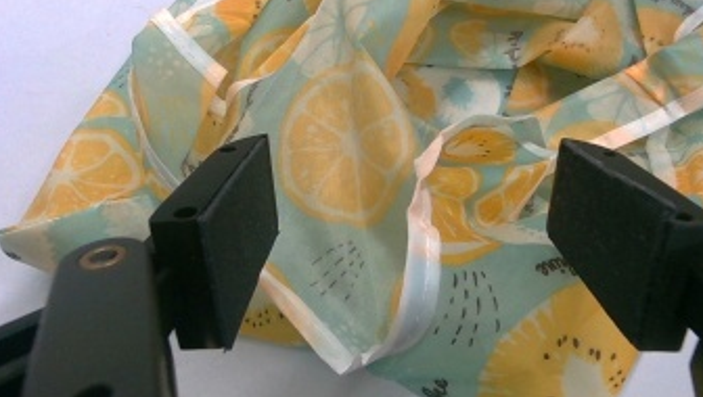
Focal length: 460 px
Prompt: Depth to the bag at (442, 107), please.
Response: About 21.1 cm.

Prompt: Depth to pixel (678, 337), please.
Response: About 7.3 cm.

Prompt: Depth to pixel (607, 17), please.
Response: About 21.4 cm.

